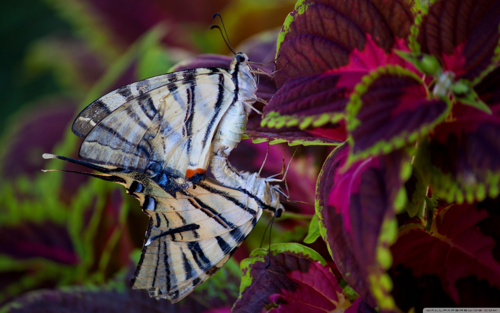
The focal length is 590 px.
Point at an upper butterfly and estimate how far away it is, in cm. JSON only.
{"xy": [169, 121], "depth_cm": 14.6}
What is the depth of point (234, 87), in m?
0.150
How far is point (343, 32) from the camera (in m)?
0.121
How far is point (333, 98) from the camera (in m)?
0.115
